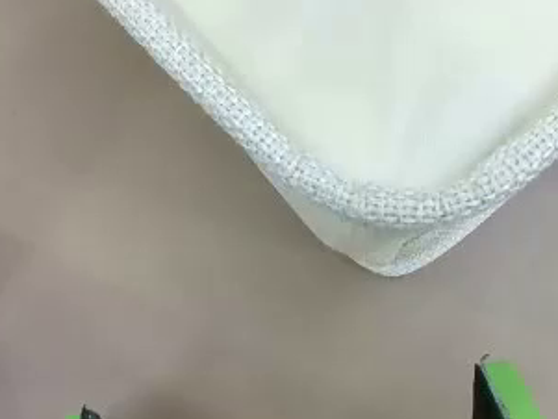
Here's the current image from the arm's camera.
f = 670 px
Q1. Guess how far the spot at pixel [160, 82] is from the lens.
A1. Around 26.4 centimetres

Q2. What is the direct line distance between the spot at pixel [0, 147] and the spot at pixel [303, 84]?
A2. Around 13.2 centimetres

Q3. From this vantage point, how far off is the spot at pixel [303, 84]?
A3. Around 25.3 centimetres

Q4. Could you work out the distance between the spot at pixel [75, 329] and the spot at pixel [160, 82]?
A4. Around 10.6 centimetres

Q5. The spot at pixel [497, 101] from the spot at pixel [316, 19], distance?
A5. Around 7.7 centimetres

Q6. The spot at pixel [0, 147] — depth?
A6. Around 27.2 centimetres

